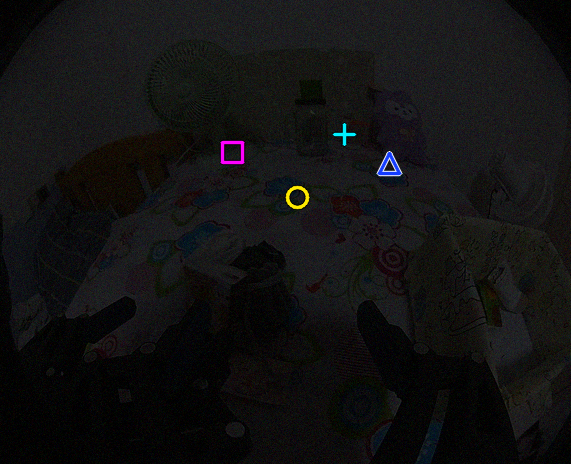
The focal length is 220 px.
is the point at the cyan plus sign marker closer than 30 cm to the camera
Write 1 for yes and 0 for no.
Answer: 0
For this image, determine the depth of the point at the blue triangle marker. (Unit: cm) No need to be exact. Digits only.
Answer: 45
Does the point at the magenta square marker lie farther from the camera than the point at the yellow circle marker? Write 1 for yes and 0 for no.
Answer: 1
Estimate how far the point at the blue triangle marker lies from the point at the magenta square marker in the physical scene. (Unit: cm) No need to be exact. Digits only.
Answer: 39
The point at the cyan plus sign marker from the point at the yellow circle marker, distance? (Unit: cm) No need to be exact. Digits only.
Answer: 29
